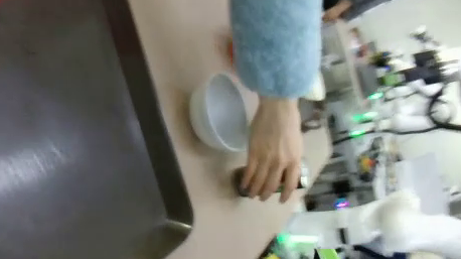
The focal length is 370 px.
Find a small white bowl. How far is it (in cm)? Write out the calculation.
Pixel: (218, 95)
Edge pixels: (213, 76), (223, 151)
Size in the image = sqrt((223 - 213)**2 + (151 - 76)**2) = 76 px
Actual size ~ 10.4 cm
Depth = focal length * actual size / size in the image = 370 * 10.4 / 76 = 50.6 cm
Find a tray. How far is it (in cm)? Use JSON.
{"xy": [42, 170], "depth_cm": 31.2}
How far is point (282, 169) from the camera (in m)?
0.49
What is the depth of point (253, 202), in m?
0.60
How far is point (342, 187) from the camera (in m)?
2.50
